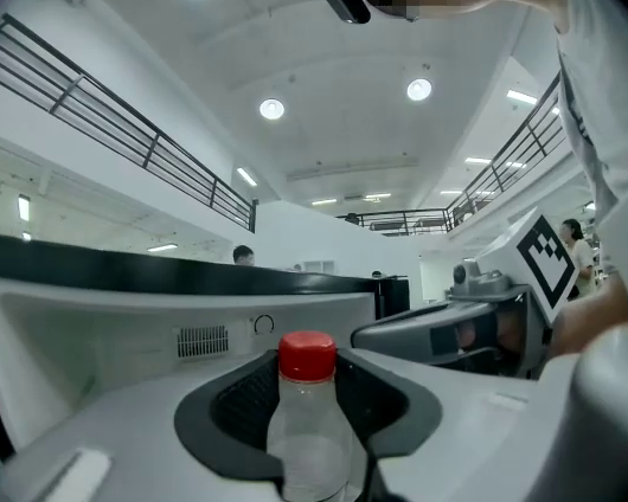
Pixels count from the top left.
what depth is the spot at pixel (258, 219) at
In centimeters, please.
roughly 478.4 cm
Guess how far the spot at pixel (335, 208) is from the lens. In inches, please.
roughly 341.7 in
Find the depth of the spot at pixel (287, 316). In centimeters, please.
roughly 37.2 cm
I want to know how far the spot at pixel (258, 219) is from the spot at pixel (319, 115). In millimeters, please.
roughly 3399 mm
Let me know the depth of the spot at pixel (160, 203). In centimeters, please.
roughly 205.8 cm
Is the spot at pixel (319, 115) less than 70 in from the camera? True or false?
false
